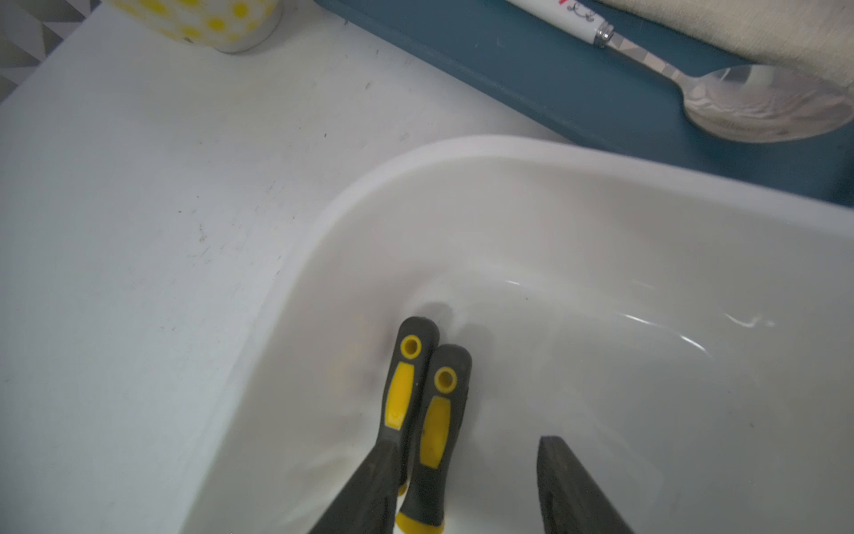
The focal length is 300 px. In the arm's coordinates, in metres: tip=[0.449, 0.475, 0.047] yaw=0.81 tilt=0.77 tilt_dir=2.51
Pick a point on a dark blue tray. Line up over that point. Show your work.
Dark blue tray: pixel (585, 91)
Going straight down, the gripper lands at: (462, 443)
Offset right in the picture ≈ 0.060 m
Offset up in the picture ≈ 0.143 m
Picture right, in the arm's axes = (cos(yaw), sin(yaw)) = (cos(0.81), sin(0.81)) = (0.689, 0.724)
Picture up, in the arm's axes = (-sin(yaw), cos(yaw)) = (-0.724, 0.689)
Move = offset right × picture right + offset up × picture up = 0.060 × (0.689, 0.724) + 0.143 × (-0.724, 0.689) = (-0.062, 0.142) m
New position = tip + move = (0.449, 0.475) + (-0.062, 0.142) = (0.387, 0.617) m
Length of the move = √((-0.062)² + 0.142²) = 0.155 m
Already lined up (within 0.02 m)? 0.155 ≥ 0.02, so no
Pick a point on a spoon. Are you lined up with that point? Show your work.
Spoon: pixel (745, 103)
Going straight down, the gripper lands at: (462, 443)
Offset right in the picture ≈ 0.116 m
Offset up in the picture ≈ 0.120 m
Picture right, in the arm's axes = (cos(yaw), sin(yaw)) = (cos(0.81), sin(0.81)) = (0.689, 0.724)
Picture up, in the arm's axes = (-sin(yaw), cos(yaw)) = (-0.724, 0.689)
Move = offset right × picture right + offset up × picture up = 0.116 × (0.689, 0.724) + 0.120 × (-0.724, 0.689) = (-0.007, 0.167) m
New position = tip + move = (0.449, 0.475) + (-0.007, 0.167) = (0.442, 0.642) m
Length of the move = √((-0.007)² + 0.167²) = 0.167 m
Lined up (within 0.02 m)? 0.167 ≥ 0.02, so no
